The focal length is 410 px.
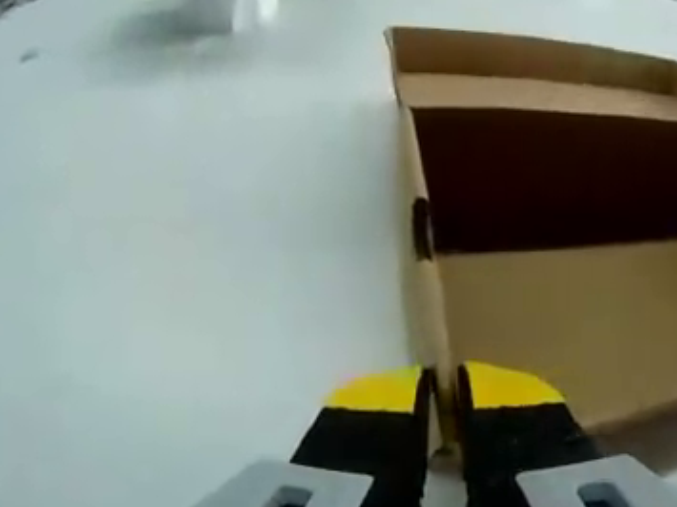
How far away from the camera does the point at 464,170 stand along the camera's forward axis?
0.200m

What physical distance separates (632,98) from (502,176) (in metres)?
0.183

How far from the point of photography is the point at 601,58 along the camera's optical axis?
0.276m

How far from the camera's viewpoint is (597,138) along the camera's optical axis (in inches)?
6.96

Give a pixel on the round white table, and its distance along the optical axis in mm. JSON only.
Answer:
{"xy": [126, 248], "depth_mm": 260}

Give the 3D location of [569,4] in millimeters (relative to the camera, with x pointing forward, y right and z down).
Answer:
(533, 396, -446)

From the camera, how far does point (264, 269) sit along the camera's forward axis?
9.63 inches

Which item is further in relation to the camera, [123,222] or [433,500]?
[123,222]

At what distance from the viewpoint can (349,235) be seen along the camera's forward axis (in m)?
0.256

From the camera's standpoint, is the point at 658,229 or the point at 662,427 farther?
the point at 658,229

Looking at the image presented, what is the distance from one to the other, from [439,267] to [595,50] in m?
0.257

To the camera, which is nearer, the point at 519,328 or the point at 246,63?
the point at 519,328

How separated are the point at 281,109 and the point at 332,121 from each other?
53mm

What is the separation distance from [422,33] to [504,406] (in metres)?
0.288

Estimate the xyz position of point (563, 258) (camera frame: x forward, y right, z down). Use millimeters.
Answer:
(219, 136, 6)

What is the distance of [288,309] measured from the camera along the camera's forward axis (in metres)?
0.227

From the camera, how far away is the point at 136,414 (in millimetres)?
193

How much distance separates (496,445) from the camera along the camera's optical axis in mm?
72
